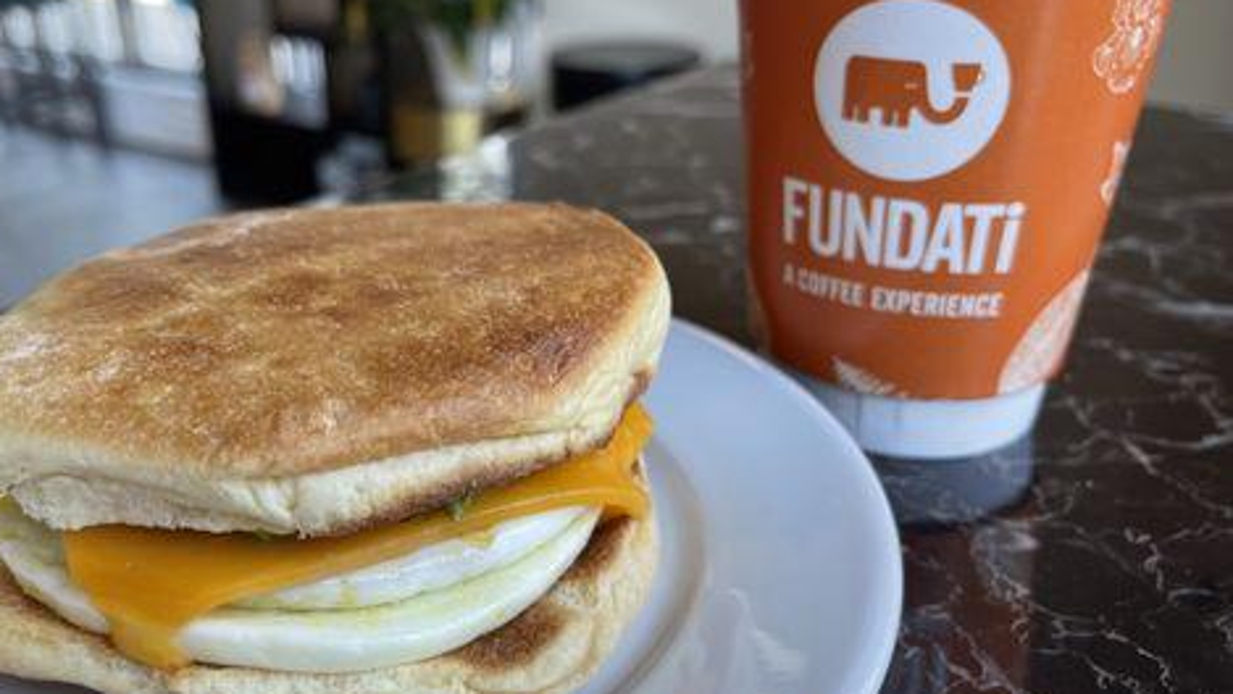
### Range to the melted cheddar cheese?
0.218 m.

### Range to the orange coffee cup?
0.250 m.

### Range to the breakfast sandwich?
0.205 m.

